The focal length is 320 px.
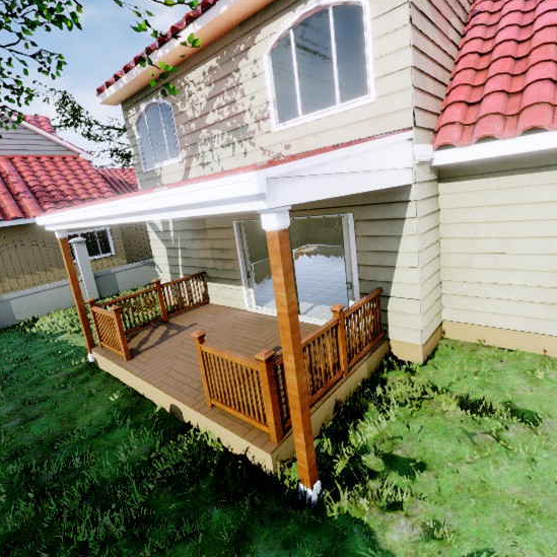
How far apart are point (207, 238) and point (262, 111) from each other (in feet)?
11.0

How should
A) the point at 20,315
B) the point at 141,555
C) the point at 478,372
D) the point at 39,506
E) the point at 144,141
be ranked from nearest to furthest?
the point at 141,555
the point at 39,506
the point at 478,372
the point at 144,141
the point at 20,315

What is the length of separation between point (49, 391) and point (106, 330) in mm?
1390

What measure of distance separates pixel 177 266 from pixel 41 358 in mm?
3842

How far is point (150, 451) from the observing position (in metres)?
4.18

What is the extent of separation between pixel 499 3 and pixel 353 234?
5.16 metres

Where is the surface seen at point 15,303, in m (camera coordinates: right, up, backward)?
(-8.39, -0.78, -10.25)

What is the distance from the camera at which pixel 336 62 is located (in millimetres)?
4841

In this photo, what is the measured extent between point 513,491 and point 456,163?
435 centimetres

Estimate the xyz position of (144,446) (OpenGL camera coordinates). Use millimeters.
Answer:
(-1739, -2166, -4274)

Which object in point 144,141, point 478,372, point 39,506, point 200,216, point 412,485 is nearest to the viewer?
point 412,485

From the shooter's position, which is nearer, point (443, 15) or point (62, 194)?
point (443, 15)

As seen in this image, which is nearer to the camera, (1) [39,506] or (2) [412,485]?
(2) [412,485]

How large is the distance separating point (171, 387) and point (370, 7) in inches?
239

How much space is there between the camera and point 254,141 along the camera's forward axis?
625 cm

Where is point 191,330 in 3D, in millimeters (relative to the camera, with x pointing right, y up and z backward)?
(-1884, -1091, -7004)

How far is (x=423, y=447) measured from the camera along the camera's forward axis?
373 centimetres

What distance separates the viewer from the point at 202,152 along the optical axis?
732cm

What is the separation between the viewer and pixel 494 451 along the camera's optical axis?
3568 millimetres

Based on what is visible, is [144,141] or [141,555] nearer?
[141,555]

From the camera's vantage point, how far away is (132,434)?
4375 millimetres

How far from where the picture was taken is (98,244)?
50.7 feet

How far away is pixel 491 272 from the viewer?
5.27 m
